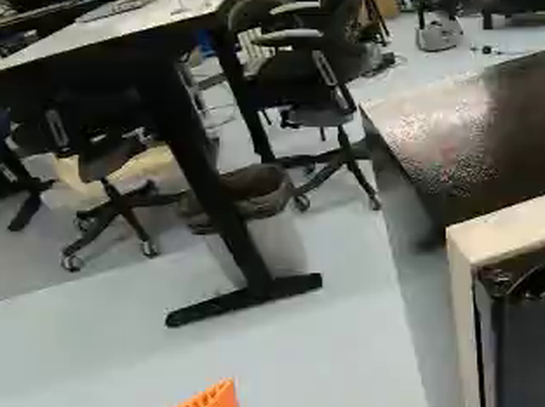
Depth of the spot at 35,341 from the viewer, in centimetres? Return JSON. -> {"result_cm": 184.1}
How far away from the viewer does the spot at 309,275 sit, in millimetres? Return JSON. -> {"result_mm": 1510}
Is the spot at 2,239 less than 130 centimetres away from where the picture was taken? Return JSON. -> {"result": false}
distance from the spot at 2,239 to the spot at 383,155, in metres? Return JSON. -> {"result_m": 2.868}
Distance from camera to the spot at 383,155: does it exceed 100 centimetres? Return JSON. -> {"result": false}
